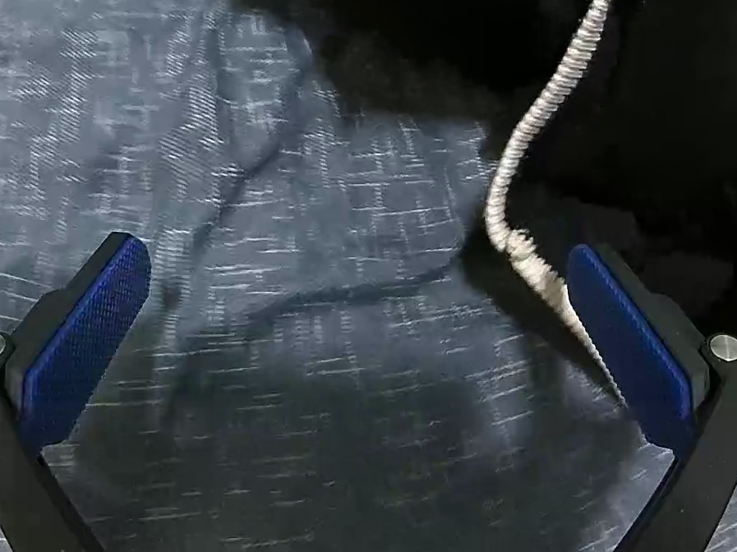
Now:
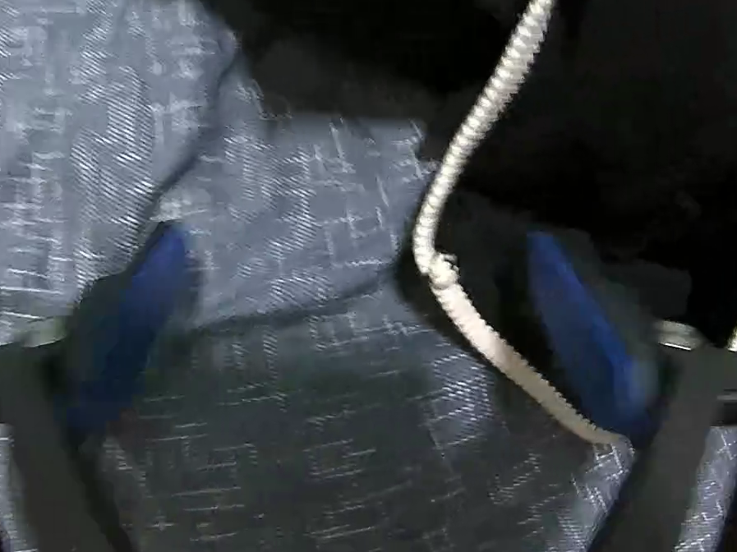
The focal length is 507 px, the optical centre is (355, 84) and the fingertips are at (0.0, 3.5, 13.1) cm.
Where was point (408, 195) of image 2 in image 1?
[472, 190]
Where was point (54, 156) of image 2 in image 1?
[142, 149]
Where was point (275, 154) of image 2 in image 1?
[350, 150]
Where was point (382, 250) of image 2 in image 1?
[451, 239]
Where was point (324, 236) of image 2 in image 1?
[397, 226]
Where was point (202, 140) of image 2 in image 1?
[281, 135]
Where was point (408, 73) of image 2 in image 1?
[474, 75]
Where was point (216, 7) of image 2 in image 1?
[289, 14]
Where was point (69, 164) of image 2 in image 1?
[156, 156]
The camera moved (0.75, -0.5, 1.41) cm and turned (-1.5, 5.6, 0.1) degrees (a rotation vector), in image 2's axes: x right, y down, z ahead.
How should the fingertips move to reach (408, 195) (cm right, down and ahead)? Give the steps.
Match in image 1: (472, 190)
Lens distortion: too large to triangulate
Depth by eye ≈ 17.5 cm
Right of the camera = (x − centre x) × depth / focal length = (408 − 355) × 17.5 / 507 = 1.8 cm
Down from the camera = (y − centre y) × depth / focal length = (195 − 84) × 17.5 / 507 = 3.8 cm
From the fingertips = (right, down, depth) − fingertips = (1.8, 3.8, 17.5) − (0.0, 3.5, 13.1) = (1.8, 0.3, 4.4) cm
Between the fingers? no
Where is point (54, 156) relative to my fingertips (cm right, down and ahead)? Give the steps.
Match in image 1: (142, 149)
Lens distortion: too large to triangulate
Depth by eye ≈ 13.9 cm
Right of the camera ≈ -9.5 cm
Down from the camera ≈ 2.3 cm
From the fingertips = (right, down, depth) − fingertips = (-9.5, 2.3, 13.9) − (0.0, 3.5, 13.1) = (-9.5, -1.2, 0.8) cm
Between the fingers? no
